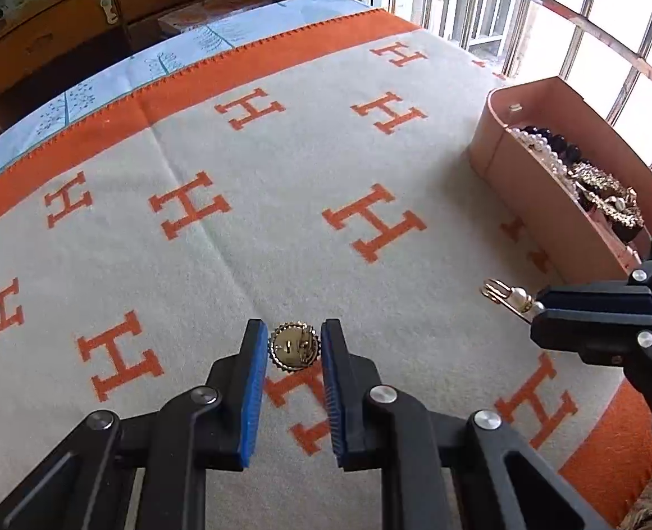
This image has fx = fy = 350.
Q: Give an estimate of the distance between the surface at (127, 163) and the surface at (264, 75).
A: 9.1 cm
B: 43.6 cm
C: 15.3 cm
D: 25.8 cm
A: C
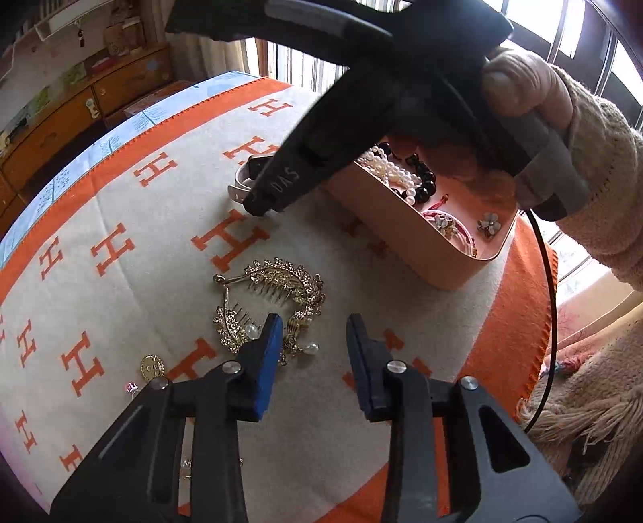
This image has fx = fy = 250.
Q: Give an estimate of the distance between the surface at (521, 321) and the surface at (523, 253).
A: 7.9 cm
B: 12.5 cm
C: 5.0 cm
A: A
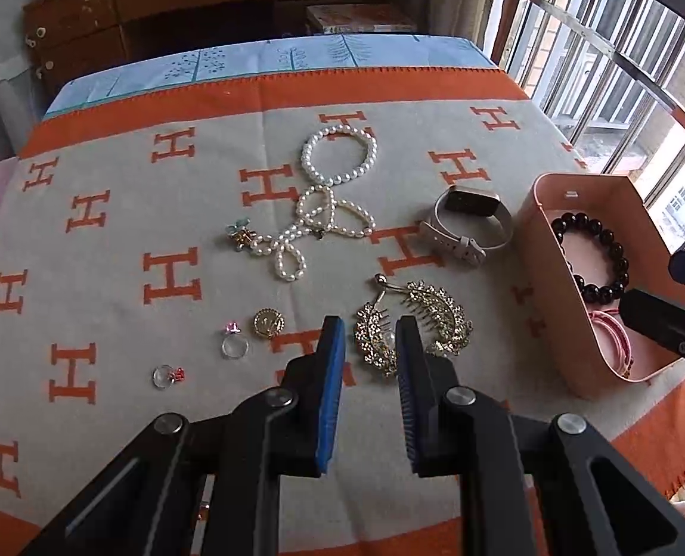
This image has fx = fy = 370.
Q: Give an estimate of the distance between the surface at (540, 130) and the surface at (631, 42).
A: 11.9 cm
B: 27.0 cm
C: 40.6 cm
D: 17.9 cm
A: C
